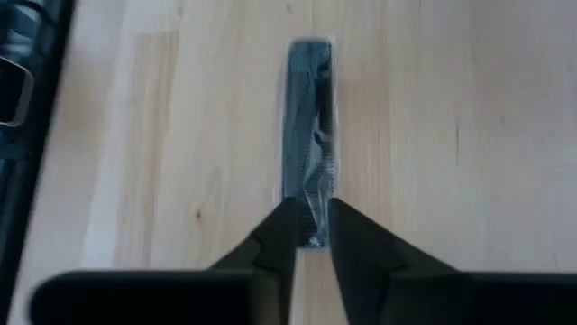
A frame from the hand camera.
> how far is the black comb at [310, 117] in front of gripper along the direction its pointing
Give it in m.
0.054
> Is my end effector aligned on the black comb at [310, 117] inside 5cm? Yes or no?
Yes.
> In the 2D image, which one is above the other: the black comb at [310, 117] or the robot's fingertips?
The black comb at [310, 117].
